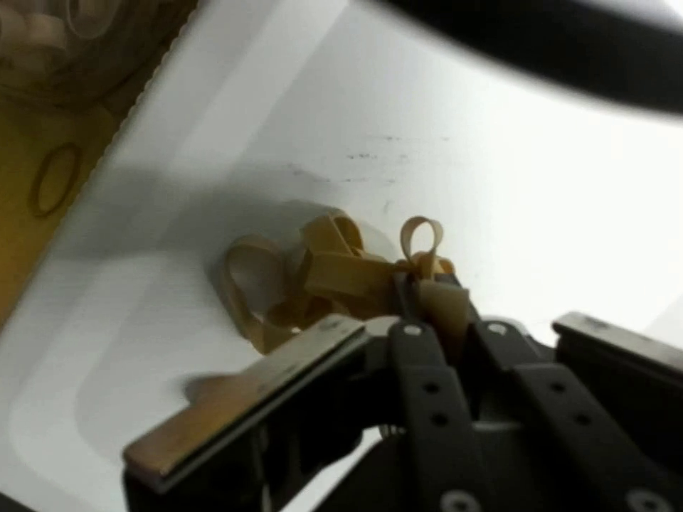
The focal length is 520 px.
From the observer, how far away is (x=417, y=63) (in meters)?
0.204

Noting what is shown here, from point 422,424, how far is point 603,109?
0.580 ft

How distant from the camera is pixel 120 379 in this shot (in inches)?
9.67

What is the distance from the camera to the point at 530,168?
219 mm

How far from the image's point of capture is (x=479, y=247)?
0.231 metres

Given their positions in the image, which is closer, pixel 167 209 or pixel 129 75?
pixel 167 209

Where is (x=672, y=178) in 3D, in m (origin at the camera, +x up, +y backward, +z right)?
(0.032, -0.219, 0.138)

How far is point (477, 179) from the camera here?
0.725 ft

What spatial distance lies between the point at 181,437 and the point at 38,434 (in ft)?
0.665

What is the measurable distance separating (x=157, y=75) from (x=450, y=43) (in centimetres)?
11.4

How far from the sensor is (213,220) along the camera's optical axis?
0.732ft

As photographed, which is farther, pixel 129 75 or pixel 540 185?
pixel 129 75

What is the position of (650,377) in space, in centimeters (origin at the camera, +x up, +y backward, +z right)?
(-2.5, -10.9, 6.4)

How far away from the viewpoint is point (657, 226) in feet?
0.739

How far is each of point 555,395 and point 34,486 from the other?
0.851 ft

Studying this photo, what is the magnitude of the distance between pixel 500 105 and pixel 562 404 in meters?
0.149

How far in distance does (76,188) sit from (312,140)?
240mm

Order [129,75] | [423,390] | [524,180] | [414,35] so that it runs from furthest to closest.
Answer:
1. [129,75]
2. [524,180]
3. [414,35]
4. [423,390]

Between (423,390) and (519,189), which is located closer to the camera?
(423,390)

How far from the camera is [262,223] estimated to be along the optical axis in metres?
0.225

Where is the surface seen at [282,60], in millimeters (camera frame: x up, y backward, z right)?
(75, -201, -23)

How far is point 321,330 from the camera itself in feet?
0.420

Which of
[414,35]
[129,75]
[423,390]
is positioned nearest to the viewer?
[423,390]
